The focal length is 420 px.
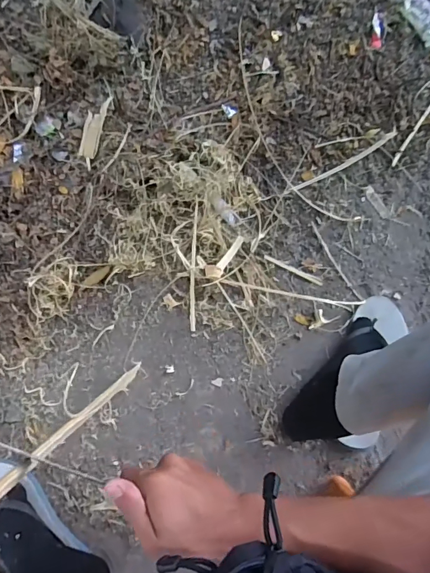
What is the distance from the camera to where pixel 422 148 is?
2.710 ft

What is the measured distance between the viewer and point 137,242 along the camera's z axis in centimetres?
71.9

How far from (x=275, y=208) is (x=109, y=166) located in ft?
1.008

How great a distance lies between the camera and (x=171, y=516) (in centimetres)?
35.4

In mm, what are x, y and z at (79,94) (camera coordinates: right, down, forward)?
(-230, -327, 710)

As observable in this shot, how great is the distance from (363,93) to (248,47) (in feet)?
0.782

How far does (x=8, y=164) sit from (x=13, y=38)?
21.2cm

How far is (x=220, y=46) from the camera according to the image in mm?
771

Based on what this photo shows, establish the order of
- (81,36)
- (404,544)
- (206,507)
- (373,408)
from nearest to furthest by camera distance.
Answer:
1. (404,544)
2. (206,507)
3. (373,408)
4. (81,36)

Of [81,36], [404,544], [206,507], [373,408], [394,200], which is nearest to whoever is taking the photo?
[404,544]

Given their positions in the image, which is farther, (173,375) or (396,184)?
(396,184)

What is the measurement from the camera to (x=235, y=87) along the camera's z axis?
77.6 cm

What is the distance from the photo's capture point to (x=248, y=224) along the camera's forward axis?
77.8 cm

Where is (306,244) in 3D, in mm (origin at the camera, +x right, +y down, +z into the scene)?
(171, -78, 781)

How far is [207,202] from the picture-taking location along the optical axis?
28.22 inches

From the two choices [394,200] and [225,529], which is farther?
[394,200]

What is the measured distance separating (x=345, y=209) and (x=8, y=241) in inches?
23.97

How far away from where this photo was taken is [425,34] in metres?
0.842

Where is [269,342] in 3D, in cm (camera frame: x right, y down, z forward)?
(9.7, 9.8, 73.2)

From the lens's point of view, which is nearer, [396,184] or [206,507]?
[206,507]

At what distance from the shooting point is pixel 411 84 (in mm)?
832

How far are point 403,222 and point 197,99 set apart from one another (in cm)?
45.2

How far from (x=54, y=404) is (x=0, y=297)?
0.205 metres
